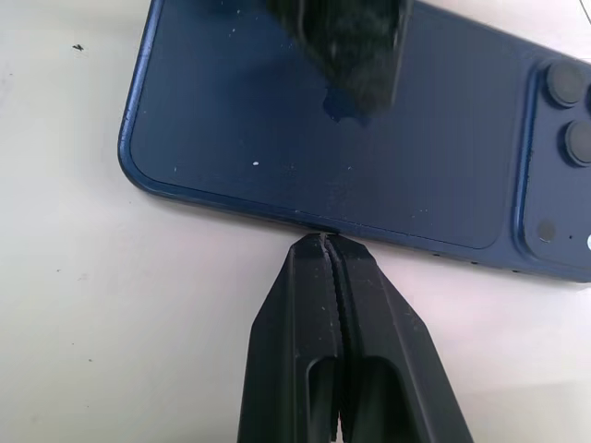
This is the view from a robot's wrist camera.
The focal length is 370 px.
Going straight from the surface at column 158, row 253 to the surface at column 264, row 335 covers 4cm.
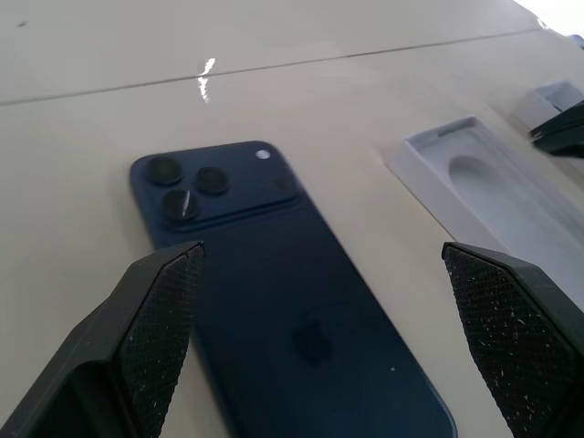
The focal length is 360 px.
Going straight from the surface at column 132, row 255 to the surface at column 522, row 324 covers 14cm.
